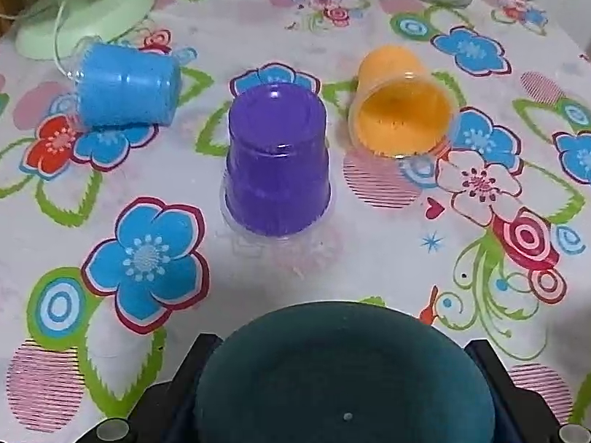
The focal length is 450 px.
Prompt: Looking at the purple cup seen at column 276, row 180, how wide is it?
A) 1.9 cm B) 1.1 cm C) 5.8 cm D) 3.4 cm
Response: C

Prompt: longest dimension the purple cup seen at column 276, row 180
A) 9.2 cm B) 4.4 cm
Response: A

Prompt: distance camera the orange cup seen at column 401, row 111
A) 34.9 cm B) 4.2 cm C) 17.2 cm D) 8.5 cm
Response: A

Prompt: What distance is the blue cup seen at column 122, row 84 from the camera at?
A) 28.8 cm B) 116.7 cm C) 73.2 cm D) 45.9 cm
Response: A

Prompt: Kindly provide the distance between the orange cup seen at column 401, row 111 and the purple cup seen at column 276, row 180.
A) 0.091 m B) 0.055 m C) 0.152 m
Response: C

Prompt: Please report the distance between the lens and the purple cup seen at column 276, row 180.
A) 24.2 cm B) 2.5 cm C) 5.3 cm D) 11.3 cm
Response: A

